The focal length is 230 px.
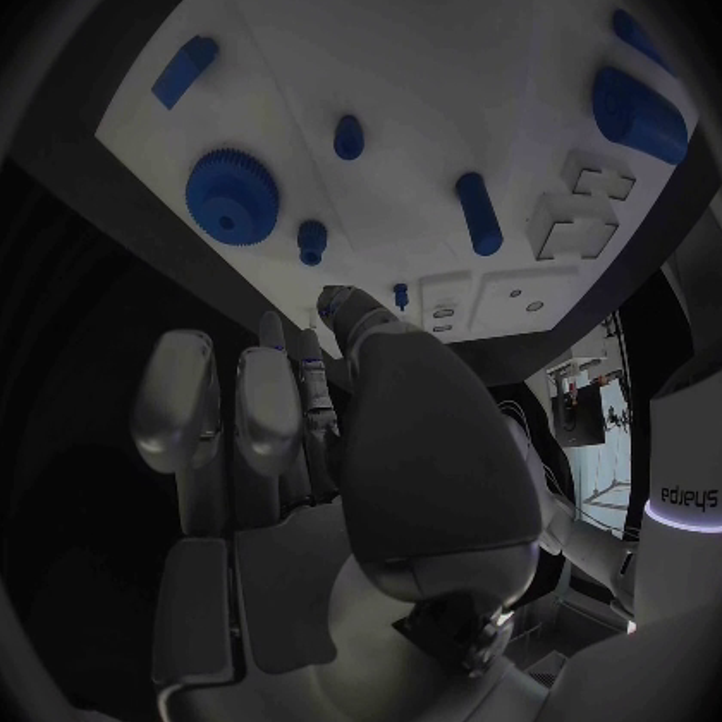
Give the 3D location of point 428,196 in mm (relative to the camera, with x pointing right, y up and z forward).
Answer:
(40, 77, 121)

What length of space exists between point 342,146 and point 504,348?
1.369ft

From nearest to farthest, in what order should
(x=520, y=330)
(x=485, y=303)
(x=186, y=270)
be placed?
1. (x=186, y=270)
2. (x=485, y=303)
3. (x=520, y=330)

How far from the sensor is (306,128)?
0.085m

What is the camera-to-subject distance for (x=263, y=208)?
4.93 inches

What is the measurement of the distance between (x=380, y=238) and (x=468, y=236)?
75mm

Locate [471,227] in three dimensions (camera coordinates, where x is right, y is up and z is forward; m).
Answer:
(0.057, 0.055, 0.104)

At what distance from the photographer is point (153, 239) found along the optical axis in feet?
0.462

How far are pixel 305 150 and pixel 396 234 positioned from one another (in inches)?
2.88

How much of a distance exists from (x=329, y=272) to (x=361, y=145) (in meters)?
0.126

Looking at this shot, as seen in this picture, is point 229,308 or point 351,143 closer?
point 351,143

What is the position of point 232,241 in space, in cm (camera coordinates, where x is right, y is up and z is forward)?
(-8.7, 6.6, 13.6)

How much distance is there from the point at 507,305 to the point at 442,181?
0.182 metres

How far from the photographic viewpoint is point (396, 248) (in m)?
0.180

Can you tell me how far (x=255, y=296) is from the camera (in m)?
0.235

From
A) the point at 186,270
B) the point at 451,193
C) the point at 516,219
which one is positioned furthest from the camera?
the point at 186,270

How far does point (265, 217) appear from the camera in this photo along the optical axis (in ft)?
0.429

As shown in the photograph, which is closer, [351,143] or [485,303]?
[351,143]

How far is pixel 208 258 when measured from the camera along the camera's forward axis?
175 mm

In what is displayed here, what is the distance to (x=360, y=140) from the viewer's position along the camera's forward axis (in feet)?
0.266

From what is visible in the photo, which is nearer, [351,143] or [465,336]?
[351,143]

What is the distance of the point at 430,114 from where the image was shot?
80 millimetres
